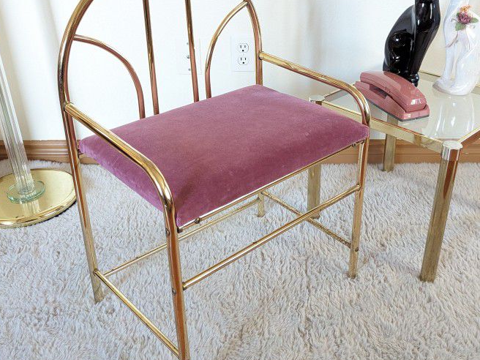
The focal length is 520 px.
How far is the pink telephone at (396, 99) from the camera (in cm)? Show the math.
Opposite edges: (359, 77), (429, 114)
Real size across the view ~ 20.6 cm
Size in the image = sqrt((429 - 359)**2 + (114 - 77)**2) = 79 px
Distance = focal length * real size / size in the image = 520 * 20.6 / 79 = 135.6 cm
